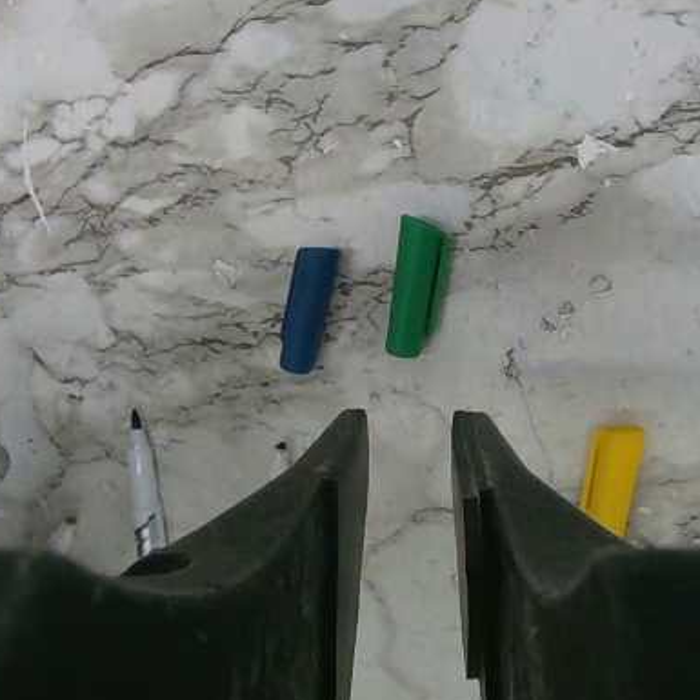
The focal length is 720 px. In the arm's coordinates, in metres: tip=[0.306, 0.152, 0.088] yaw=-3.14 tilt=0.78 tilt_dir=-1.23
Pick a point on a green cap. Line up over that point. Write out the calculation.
Green cap: pixel (426, 246)
Spot straight below the gripper: (489, 360)
Error right in the picture ≈ -0.017 m
Error up in the picture ≈ 0.034 m
Picture right, in the arm's axes = (cos(yaw), sin(yaw)) = (cos(-3.14), sin(-3.14)) = (-1.000, -0.002)
Picture up, in the arm's axes = (-sin(yaw), cos(yaw)) = (0.002, -1.000)
Move = error right · picture right + error up · picture up = -0.017 · (-1.000, -0.002) + 0.034 · (0.002, -1.000) = (0.017, -0.034) m
Target = tip + move = (0.306, 0.152) + (0.017, -0.034) = (0.323, 0.118) m
Distance to move = √(0.017² + (-0.034)²) = 0.038 m
Lined up to begin with (within 0.02 m)? 0.038 ≥ 0.02, so no
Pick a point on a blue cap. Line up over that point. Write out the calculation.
Blue cap: pixel (317, 264)
Spot straight below the gripper: (489, 360)
Error right in the picture ≈ -0.051 m
Error up in the picture ≈ 0.029 m
Picture right, in the arm's axes = (cos(yaw), sin(yaw)) = (cos(-3.14), sin(-3.14)) = (-1.000, -0.002)
Picture up, in the arm's axes = (-sin(yaw), cos(yaw)) = (0.002, -1.000)
Move = error right · picture right + error up · picture up = -0.051 · (-1.000, -0.002) + 0.029 · (0.002, -1.000) = (0.051, -0.029) m
Target = tip + move = (0.306, 0.152) + (0.051, -0.029) = (0.357, 0.123) m
Distance to move = √(0.051² + (-0.029)²) = 0.059 m
Lined up to begin with (within 0.02 m)? 0.059 ≥ 0.02, so no
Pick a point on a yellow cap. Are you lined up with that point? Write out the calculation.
Yellow cap: pixel (615, 451)
Spot straight below the gripper: (489, 360)
Error right in the picture ≈ 0.038 m
Error up in the picture ≈ -0.023 m
Picture right, in the arm's axes = (cos(yaw), sin(yaw)) = (cos(-3.14), sin(-3.14)) = (-1.000, -0.002)
Picture up, in the arm's axes = (-sin(yaw), cos(yaw)) = (0.002, -1.000)
Move = error right · picture right + error up · picture up = 0.038 · (-1.000, -0.002) + (-0.023) · (0.002, -1.000) = (-0.038, 0.023) m
Target = tip + move = (0.306, 0.152) + (-0.038, 0.023) = (0.268, 0.175) m
Distance to move = √((-0.038)² + 0.023²) = 0.044 m
Lined up (within 0.02 m)? 0.044 ≥ 0.02, so no
